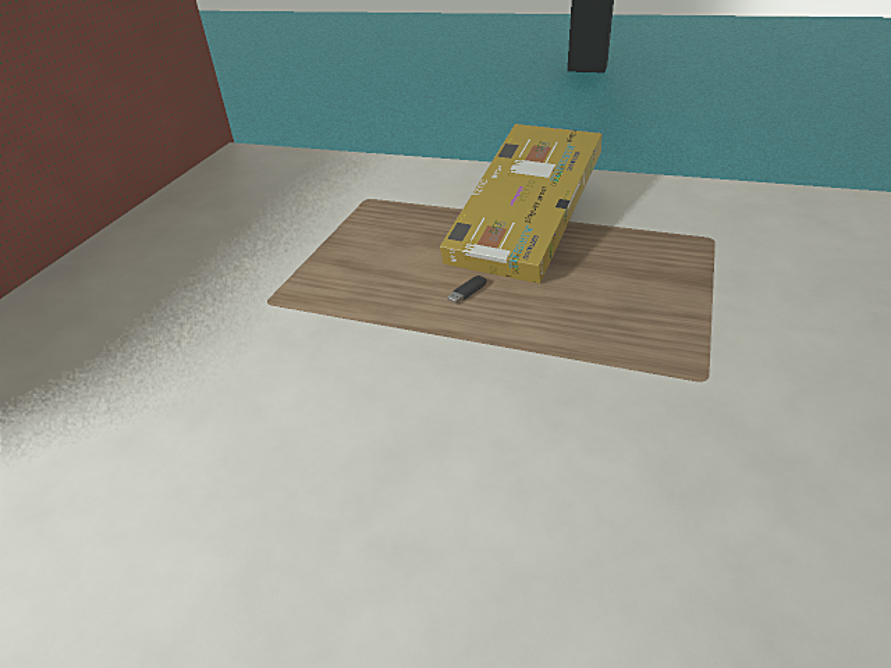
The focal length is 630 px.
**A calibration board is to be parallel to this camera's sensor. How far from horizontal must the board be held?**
52 deg

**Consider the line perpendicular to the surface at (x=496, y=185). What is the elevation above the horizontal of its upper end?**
77 deg

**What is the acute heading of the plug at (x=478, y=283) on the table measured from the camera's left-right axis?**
48 deg

